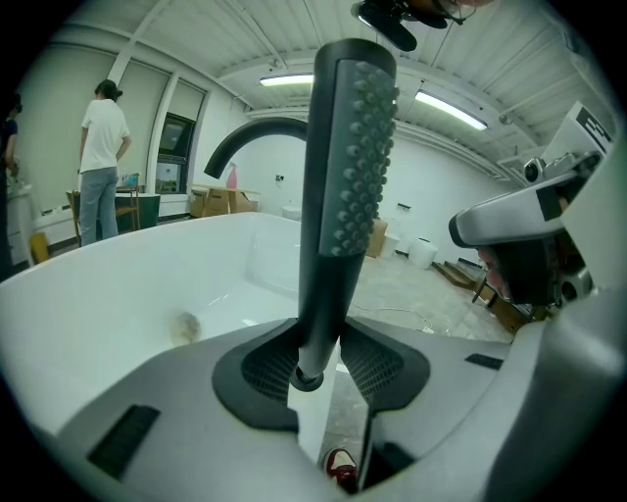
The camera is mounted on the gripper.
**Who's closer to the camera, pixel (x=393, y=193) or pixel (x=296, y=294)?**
pixel (x=296, y=294)

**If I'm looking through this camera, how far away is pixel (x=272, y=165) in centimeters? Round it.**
317

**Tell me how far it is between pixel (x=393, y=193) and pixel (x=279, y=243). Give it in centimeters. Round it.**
277

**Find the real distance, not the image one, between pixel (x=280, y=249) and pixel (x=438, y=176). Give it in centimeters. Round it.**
348

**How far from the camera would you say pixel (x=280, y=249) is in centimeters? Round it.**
100

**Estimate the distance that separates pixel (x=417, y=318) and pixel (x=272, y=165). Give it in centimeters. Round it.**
383

